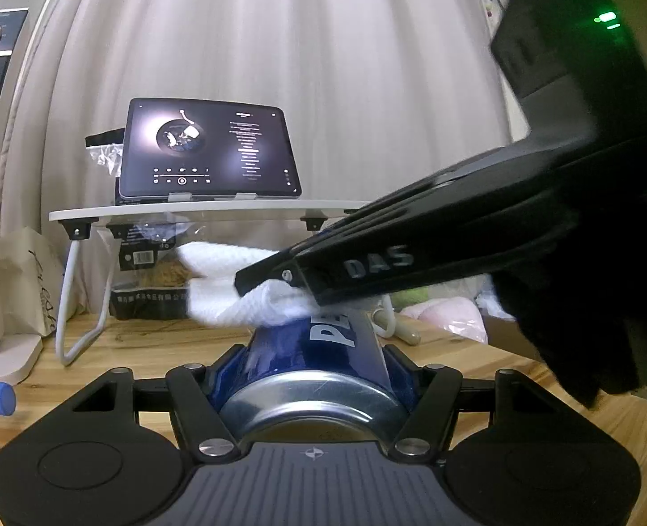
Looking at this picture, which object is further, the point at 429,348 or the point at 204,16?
the point at 204,16

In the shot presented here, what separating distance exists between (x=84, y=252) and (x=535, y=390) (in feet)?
2.684

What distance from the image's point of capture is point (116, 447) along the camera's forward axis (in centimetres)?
5.1

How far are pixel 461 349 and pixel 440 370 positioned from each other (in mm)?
387

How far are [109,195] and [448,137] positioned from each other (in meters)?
0.891

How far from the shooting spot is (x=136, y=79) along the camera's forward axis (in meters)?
0.597

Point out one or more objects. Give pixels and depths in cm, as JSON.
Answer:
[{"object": "white cloth", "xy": [224, 290], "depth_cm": 17.2}, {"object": "blue drink can", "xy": [314, 348], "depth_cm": 10.5}, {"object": "tablet", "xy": [206, 151], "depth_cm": 40.6}, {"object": "small white folding table", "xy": [206, 212], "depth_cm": 38.4}]

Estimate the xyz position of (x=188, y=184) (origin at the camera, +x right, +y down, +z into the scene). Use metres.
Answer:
(-0.163, -0.096, 0.377)

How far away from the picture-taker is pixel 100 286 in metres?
0.626

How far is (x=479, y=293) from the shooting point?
0.852 metres

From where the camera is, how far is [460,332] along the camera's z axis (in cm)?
54.5

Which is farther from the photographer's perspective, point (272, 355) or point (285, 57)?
point (285, 57)

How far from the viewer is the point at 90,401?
0.226 ft

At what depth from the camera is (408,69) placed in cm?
82.2

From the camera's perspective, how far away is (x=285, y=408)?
0.282 ft

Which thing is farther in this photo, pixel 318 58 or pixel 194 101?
pixel 318 58

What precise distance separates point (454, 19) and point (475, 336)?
41.74 inches

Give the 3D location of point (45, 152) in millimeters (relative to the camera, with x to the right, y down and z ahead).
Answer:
(-626, -257, 532)
